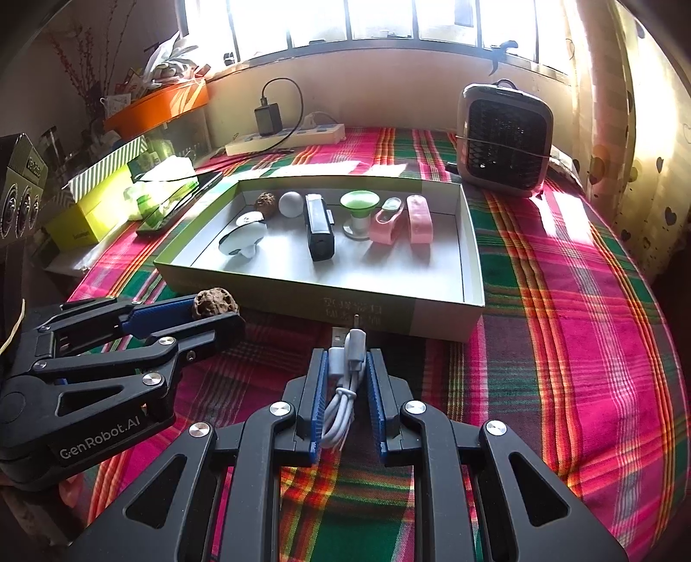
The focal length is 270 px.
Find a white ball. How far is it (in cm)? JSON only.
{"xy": [291, 203], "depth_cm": 24.9}
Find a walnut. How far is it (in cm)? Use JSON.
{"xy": [214, 301], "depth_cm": 13.1}
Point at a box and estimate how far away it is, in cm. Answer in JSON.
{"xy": [435, 279], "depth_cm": 18.7}
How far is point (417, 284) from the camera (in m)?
0.185
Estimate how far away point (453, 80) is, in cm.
39.0
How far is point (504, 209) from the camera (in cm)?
24.9
